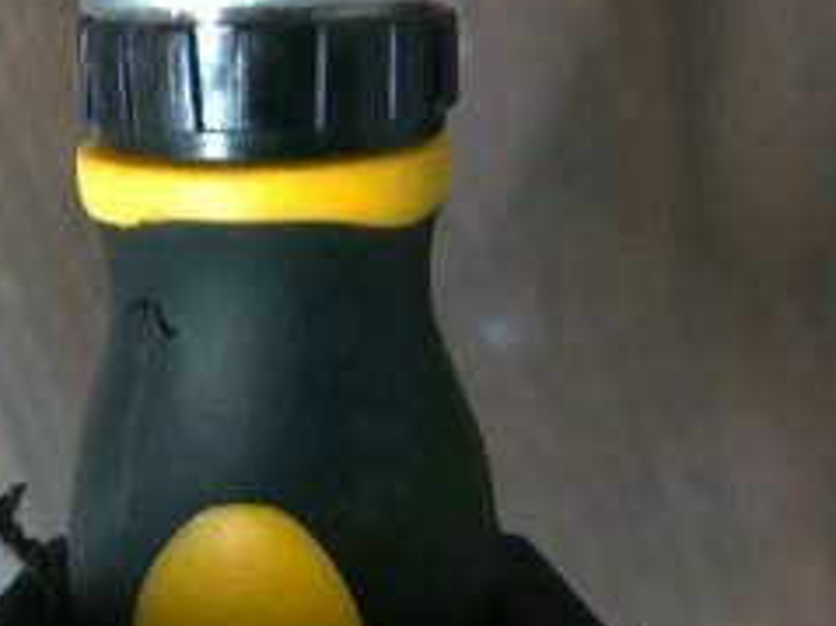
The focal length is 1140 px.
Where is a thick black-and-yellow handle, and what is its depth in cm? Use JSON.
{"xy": [288, 536], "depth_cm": 7.5}
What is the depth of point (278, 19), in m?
0.074
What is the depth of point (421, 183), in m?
0.080
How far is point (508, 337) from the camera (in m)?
0.171
